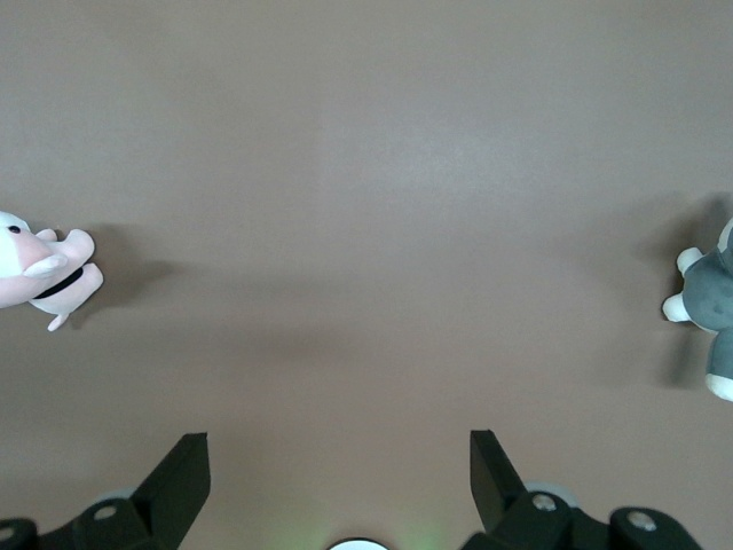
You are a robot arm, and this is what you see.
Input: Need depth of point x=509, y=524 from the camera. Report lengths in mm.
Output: ~98 mm
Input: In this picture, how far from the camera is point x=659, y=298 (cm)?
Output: ~65.9 cm
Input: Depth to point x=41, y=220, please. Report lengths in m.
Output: ~0.641 m
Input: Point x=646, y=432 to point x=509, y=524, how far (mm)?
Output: ~742 mm
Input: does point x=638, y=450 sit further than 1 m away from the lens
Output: no
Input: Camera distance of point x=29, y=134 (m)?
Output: ~0.623 m
